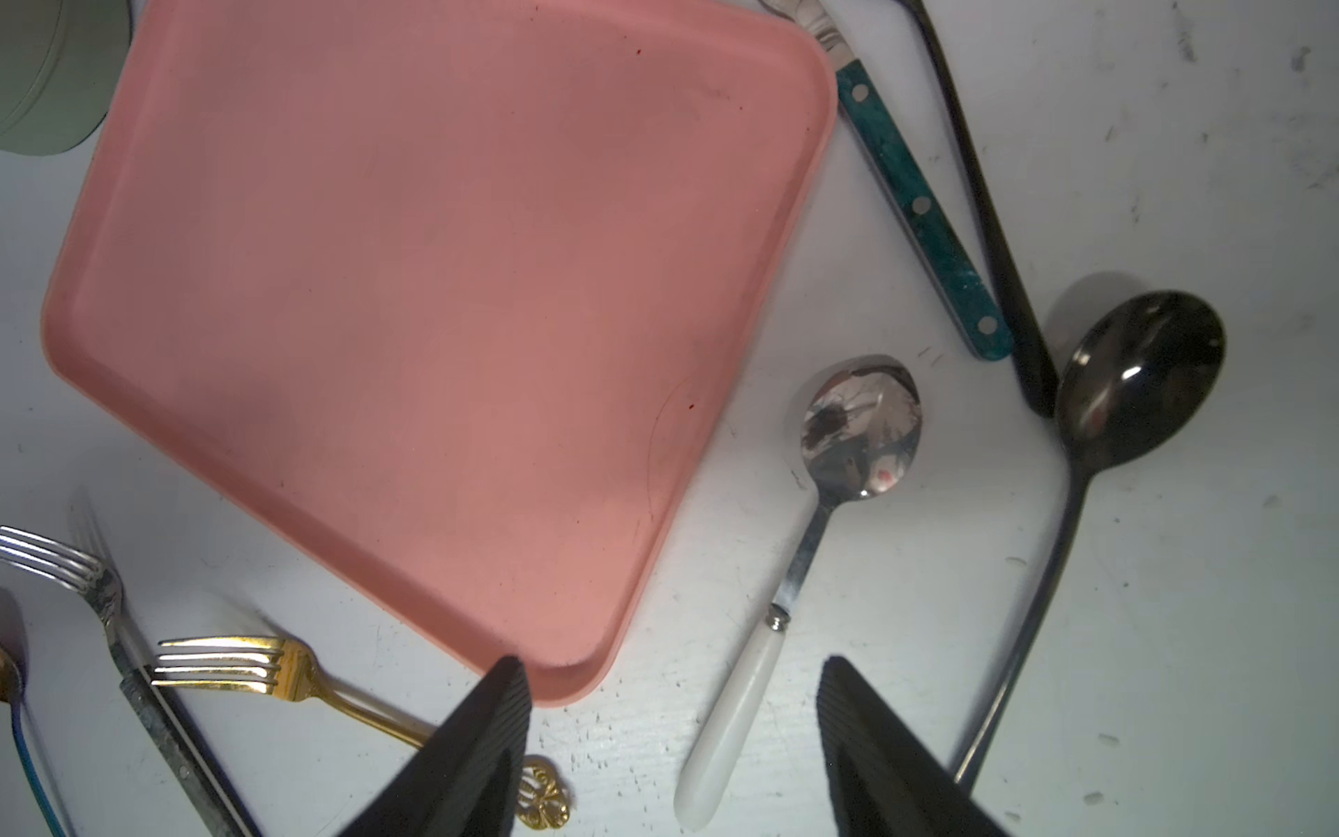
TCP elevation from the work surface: 9.4 cm
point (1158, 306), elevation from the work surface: 2.1 cm
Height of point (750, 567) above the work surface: 0.0 cm
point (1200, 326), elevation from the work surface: 1.9 cm
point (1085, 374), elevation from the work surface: 1.6 cm
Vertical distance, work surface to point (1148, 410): 1.8 cm
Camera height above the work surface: 18.9 cm
